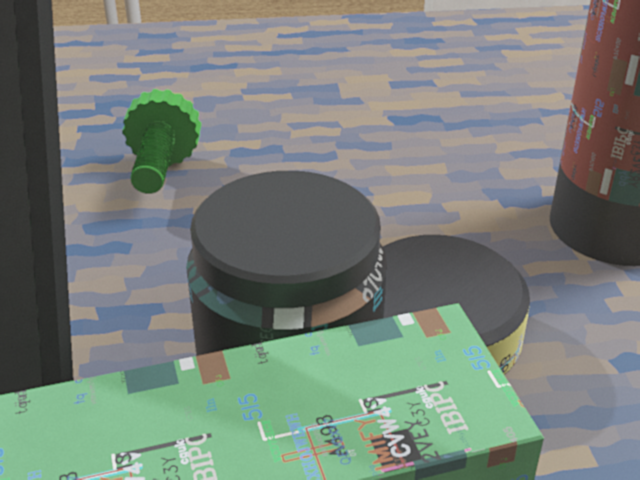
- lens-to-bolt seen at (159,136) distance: 53.8 cm.
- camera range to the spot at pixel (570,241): 50.2 cm.
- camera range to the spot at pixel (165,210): 53.3 cm.
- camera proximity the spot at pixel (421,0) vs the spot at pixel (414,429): The spot at pixel (414,429).
